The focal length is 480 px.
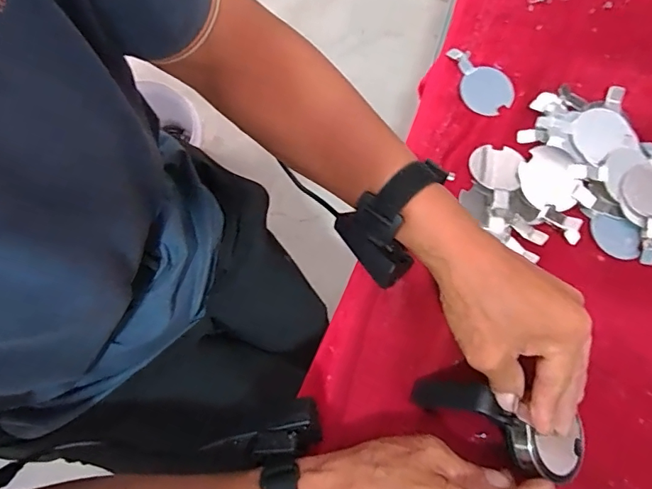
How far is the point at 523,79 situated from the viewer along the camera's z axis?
0.485m

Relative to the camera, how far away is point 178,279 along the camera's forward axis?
46.9 cm

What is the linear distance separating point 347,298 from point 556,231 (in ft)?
0.667

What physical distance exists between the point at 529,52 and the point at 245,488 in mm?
483

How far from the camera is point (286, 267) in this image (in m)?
0.552

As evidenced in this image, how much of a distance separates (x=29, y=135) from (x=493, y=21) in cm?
45.6

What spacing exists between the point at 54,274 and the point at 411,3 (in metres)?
1.320

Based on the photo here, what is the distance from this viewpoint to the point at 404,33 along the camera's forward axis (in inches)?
52.43

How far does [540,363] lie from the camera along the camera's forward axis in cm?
32.0

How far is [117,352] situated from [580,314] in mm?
381

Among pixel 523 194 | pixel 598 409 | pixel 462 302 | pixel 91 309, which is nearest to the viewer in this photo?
pixel 462 302

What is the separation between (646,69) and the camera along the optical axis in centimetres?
48.7

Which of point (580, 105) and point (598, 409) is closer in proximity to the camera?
point (598, 409)

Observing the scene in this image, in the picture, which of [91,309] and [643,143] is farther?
[643,143]

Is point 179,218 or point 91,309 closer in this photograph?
point 91,309

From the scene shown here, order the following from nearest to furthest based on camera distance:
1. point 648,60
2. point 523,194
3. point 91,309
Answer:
point 91,309
point 523,194
point 648,60

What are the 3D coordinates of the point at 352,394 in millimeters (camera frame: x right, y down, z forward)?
(22, 125, 399)

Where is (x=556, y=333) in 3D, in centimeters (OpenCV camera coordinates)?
(14.5, 5.6, 30.1)

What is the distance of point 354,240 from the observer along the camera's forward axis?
1.285 feet

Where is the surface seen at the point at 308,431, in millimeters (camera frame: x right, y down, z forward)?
(-13, 146, 373)

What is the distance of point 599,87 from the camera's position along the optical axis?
47.9 cm

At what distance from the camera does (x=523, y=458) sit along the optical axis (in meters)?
0.351

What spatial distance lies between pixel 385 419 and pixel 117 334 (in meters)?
0.251
